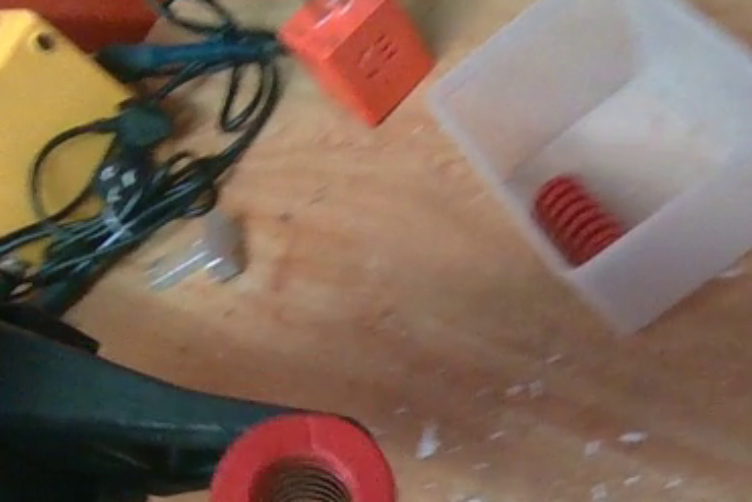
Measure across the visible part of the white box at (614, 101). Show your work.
Physical span ≈ 15.1 cm
Endpoints: (536, 3), (739, 257)
Apparent span = √((739 − 536)² + (257 − 3)²) = 325 px
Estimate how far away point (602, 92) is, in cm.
41.4
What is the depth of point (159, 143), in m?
0.605
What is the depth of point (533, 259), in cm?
40.1
